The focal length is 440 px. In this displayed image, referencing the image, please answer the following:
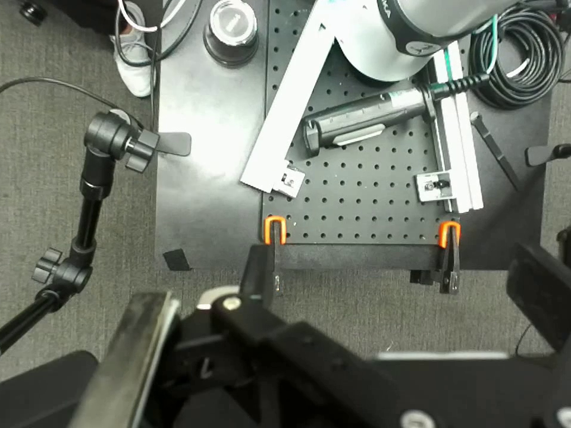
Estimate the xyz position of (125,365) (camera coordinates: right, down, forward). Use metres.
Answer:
(-0.033, 0.032, 0.094)

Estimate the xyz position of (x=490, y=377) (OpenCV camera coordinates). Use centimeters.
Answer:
(4.3, 3.4, 8.9)

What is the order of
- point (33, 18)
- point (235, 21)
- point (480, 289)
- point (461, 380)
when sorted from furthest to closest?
1. point (480, 289)
2. point (33, 18)
3. point (235, 21)
4. point (461, 380)

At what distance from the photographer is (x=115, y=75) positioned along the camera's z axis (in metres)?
1.305

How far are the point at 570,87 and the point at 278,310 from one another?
1.303 meters

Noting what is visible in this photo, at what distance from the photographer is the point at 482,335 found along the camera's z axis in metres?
1.516

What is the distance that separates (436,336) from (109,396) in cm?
155.9

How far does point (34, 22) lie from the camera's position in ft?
4.140

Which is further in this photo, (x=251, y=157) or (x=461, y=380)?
(x=251, y=157)

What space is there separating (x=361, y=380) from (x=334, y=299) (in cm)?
137.2

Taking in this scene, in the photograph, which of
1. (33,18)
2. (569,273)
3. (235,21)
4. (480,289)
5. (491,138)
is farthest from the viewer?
(480,289)

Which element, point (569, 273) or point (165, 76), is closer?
point (569, 273)

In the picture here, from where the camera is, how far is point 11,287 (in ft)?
4.252

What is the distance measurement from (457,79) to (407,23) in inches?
7.58

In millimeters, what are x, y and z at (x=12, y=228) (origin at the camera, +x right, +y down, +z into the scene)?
(-768, 41, 1288)

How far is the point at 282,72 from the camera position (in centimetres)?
62.2

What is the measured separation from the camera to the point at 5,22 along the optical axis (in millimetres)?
1258

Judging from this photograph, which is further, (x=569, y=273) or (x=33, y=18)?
(x=33, y=18)

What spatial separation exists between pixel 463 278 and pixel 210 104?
1197 mm

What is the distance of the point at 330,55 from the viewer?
622 mm

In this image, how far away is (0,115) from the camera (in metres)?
1.270

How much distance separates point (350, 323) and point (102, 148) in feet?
3.915

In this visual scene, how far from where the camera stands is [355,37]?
1.830 feet
